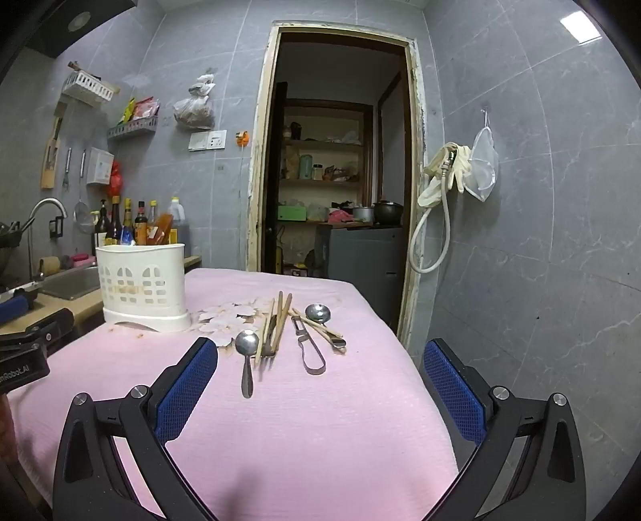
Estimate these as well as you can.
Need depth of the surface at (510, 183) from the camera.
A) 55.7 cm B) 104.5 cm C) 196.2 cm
A) 55.7 cm
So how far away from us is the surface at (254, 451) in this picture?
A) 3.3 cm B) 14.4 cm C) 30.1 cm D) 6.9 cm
B) 14.4 cm
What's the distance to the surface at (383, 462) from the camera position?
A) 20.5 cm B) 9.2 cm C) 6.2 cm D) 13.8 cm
D) 13.8 cm
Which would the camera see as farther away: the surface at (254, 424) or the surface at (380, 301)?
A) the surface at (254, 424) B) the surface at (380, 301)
B) the surface at (380, 301)
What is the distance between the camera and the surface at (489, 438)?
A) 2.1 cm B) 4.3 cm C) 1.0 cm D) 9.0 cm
B) 4.3 cm
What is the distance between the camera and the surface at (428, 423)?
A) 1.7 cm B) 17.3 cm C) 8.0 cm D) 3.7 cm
B) 17.3 cm
